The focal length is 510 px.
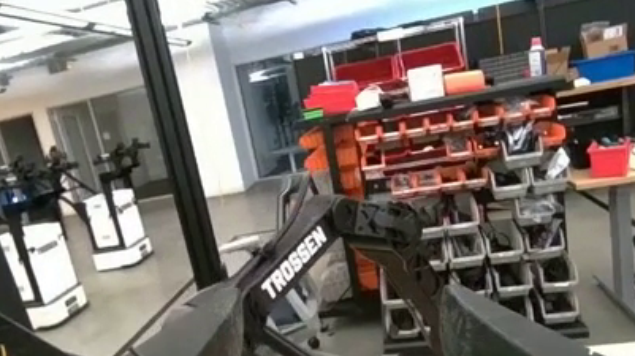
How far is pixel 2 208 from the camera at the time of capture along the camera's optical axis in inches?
141.86

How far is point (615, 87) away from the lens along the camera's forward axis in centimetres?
376.0

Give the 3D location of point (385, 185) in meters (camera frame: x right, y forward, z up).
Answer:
(0.325, 2.510, -0.044)

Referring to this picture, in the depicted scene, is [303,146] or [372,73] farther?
[372,73]

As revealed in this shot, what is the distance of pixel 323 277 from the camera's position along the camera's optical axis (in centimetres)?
285.7

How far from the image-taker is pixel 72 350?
3.23m

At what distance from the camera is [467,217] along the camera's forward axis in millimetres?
2332

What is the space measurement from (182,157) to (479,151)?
1.76 m

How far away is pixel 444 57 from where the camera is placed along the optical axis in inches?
150.24

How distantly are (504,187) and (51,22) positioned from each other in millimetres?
4339

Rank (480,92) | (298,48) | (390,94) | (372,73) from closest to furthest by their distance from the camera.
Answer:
1. (480,92)
2. (390,94)
3. (372,73)
4. (298,48)

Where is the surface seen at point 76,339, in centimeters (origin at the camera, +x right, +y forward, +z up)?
(-168.7, 339.6, -112.9)

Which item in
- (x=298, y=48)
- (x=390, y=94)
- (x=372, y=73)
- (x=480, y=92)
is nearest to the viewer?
(x=480, y=92)

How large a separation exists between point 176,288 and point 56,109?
90.74 inches

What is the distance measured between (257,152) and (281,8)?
1.49 meters

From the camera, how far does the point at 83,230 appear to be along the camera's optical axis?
5.31m

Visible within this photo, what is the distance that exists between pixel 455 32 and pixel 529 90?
263.3 cm

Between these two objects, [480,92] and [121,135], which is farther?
[121,135]

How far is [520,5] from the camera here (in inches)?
185.38

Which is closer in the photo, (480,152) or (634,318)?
(480,152)

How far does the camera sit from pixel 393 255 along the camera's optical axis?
1.909 feet

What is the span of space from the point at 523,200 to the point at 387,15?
3447 mm

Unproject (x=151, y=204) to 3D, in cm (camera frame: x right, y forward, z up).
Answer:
(-180.6, 543.8, -29.6)
